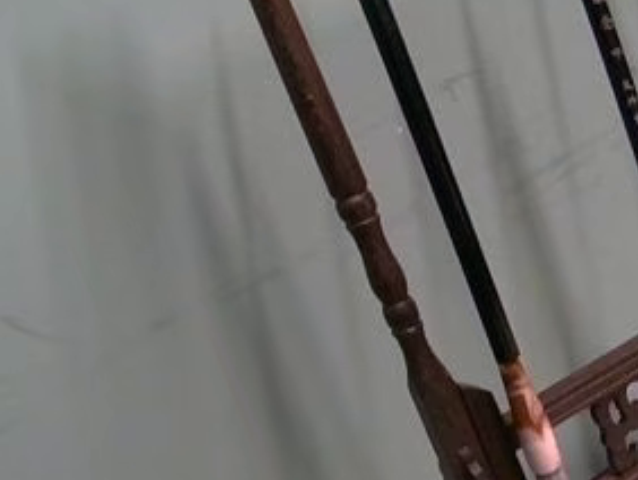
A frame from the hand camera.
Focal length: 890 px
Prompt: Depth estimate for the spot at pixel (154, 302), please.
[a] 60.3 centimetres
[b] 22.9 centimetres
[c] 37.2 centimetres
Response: c

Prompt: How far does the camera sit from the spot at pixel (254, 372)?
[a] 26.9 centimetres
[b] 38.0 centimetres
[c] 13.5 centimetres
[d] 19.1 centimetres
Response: b

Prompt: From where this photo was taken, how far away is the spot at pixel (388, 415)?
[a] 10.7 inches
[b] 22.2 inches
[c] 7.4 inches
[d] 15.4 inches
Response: d

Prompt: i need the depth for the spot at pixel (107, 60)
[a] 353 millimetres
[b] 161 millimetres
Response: a

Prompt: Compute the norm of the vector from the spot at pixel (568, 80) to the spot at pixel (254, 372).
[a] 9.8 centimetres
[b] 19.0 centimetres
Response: b

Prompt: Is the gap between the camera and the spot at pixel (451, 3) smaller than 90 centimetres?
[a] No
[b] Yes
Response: b

